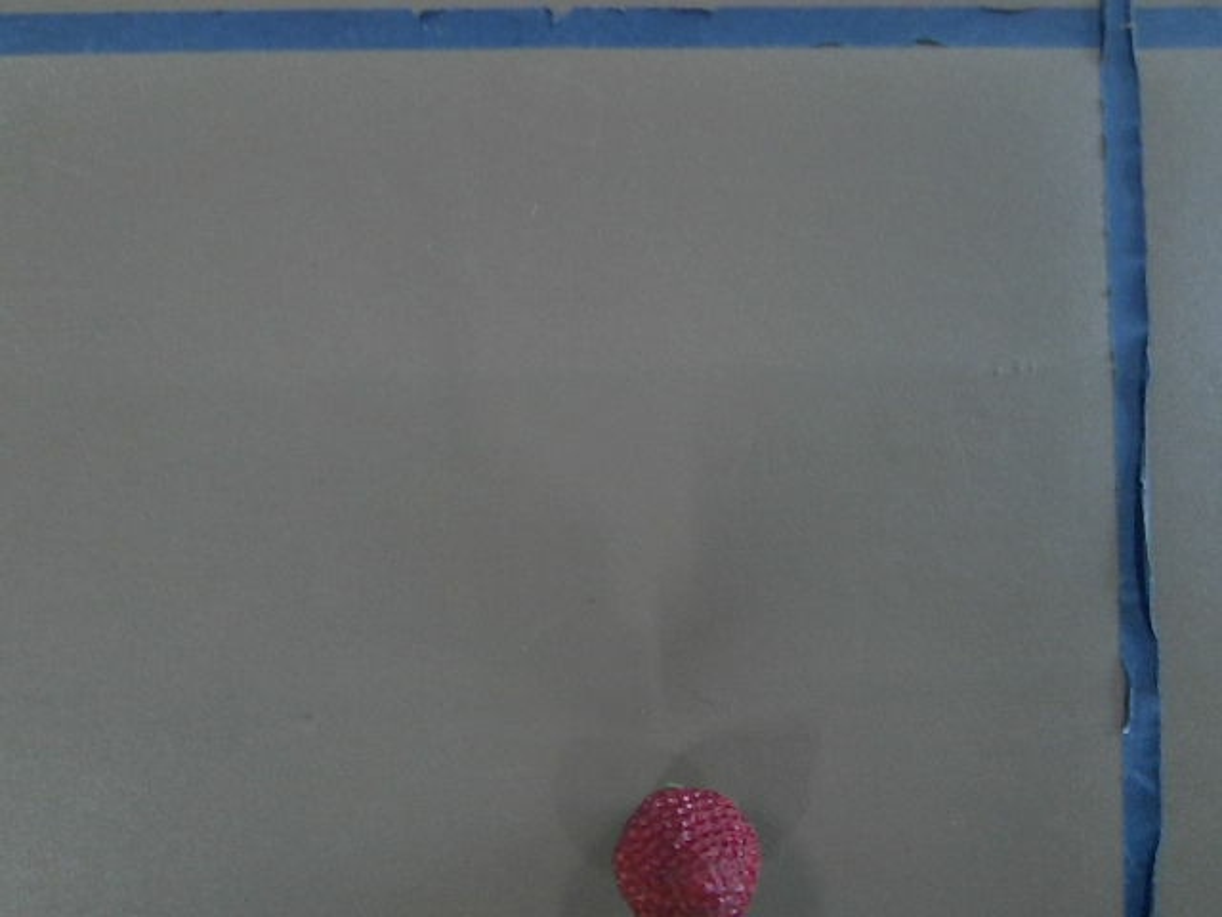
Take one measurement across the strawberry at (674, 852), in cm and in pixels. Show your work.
Real span: about 3.1 cm
Opposite edges: (615, 852), (758, 852)
Apparent span = 758 - 615 = 143 px
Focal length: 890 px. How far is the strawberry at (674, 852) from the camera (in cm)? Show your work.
Depth = focal length * real span / apparent span = 890 * 3.1 / 143 = 19.3 cm
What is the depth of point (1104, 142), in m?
0.213
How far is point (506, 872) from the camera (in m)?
0.207
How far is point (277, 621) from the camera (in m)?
0.205
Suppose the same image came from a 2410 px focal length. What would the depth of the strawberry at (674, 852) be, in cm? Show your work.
Depth = focal length * real span / apparent span = 2410 * 3.1 / 143 = 52.2 cm
